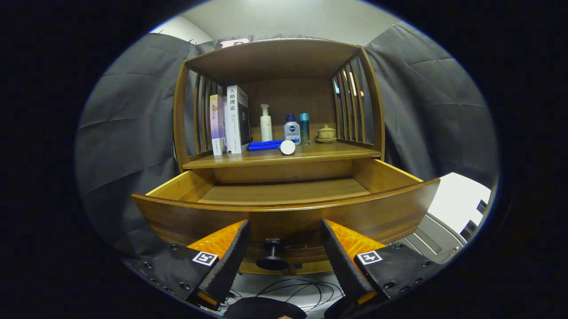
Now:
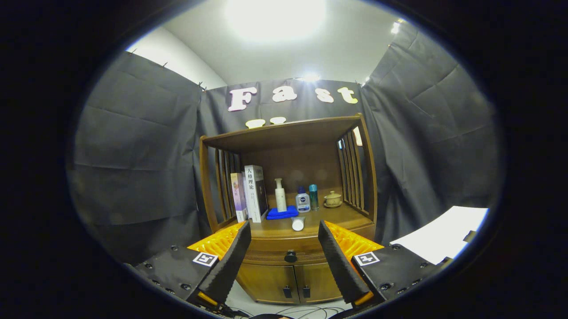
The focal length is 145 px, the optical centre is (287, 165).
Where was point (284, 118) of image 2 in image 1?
hidden
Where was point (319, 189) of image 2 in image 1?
[311, 122]
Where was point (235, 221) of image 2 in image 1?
[211, 155]
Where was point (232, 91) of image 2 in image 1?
[223, 42]
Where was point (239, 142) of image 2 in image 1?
[224, 65]
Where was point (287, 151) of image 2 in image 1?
[276, 83]
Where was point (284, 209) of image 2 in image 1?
[269, 139]
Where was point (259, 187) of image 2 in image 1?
[242, 112]
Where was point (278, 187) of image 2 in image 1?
[264, 114]
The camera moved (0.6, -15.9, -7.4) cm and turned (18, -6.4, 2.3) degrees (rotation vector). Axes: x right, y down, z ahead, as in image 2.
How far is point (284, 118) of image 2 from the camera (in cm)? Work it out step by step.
In image 1: hidden, so can't triangulate
Depth by eye: about 136.0 cm
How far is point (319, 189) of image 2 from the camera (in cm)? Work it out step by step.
In image 1: (311, 122)
Lens distortion: too large to triangulate
Depth by eye: about 74.0 cm
